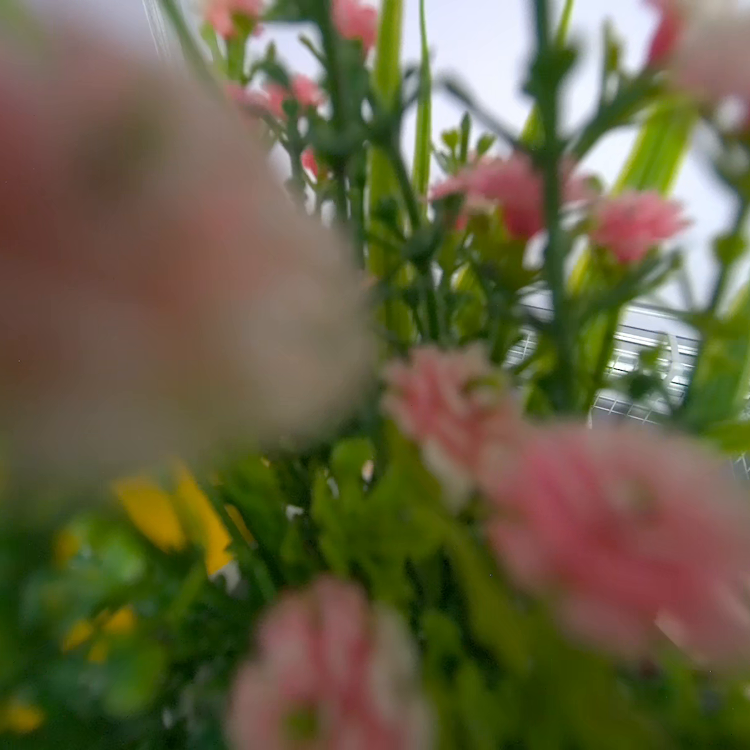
Measured sideways from the fingers, the position of the pink plant at column 325, row 691 is 7 mm left.
